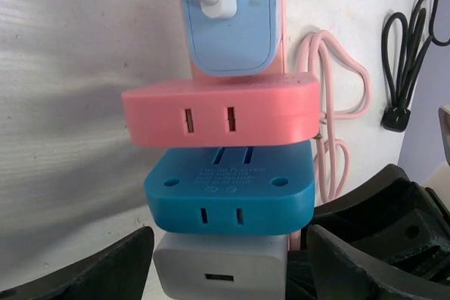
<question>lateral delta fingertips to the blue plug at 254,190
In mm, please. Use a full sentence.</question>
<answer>The lateral offset of the blue plug at 254,190 from the gripper fingertips is 11 millimeters right.</answer>
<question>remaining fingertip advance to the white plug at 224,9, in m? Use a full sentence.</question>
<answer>The approach depth from the fingertips to the white plug at 224,9 is about 0.018 meters.</answer>
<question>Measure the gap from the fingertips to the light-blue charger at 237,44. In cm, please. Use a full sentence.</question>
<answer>Distance from the claw tips to the light-blue charger at 237,44 is estimated at 8.7 centimeters.</answer>
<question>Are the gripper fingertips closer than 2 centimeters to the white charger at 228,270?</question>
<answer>no</answer>
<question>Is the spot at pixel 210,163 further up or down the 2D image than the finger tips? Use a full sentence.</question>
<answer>In the 2D image, the spot at pixel 210,163 appears further up.</answer>
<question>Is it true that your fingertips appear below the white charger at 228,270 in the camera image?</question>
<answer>No.</answer>
